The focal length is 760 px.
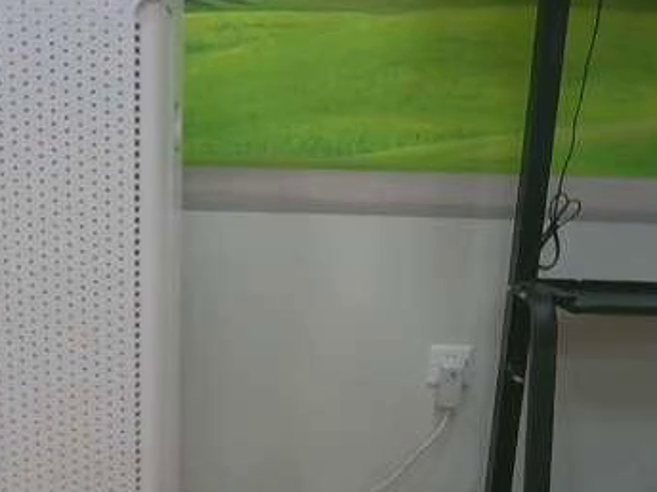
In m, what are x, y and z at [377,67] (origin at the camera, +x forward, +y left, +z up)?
(1.473, -0.087, 0.330)

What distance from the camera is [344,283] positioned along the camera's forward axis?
4.987ft

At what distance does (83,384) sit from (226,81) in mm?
703

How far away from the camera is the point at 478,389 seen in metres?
1.562

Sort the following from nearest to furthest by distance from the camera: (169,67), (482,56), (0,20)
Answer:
1. (0,20)
2. (169,67)
3. (482,56)

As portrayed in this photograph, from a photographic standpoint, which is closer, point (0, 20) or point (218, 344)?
point (0, 20)

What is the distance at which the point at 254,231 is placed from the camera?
1.497m

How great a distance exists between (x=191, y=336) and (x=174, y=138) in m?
0.506

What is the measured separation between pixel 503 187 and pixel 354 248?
308mm

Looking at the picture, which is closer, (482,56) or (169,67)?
(169,67)

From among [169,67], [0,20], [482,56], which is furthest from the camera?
[482,56]

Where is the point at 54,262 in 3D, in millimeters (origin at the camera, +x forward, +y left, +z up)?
(959, 358, -21)

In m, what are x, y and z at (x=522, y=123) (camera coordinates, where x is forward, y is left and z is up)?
(1.502, -0.363, 0.228)

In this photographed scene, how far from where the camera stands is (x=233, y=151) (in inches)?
58.07

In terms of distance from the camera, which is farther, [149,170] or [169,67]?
[169,67]

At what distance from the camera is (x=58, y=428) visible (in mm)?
986

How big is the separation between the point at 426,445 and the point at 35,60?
3.535 ft

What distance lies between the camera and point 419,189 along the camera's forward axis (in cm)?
150.5

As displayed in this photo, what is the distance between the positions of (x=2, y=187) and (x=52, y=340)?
0.209m

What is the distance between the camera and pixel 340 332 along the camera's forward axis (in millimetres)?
1532

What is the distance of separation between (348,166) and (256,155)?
17.8 centimetres

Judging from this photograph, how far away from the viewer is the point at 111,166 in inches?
37.40

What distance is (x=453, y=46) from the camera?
1476 mm
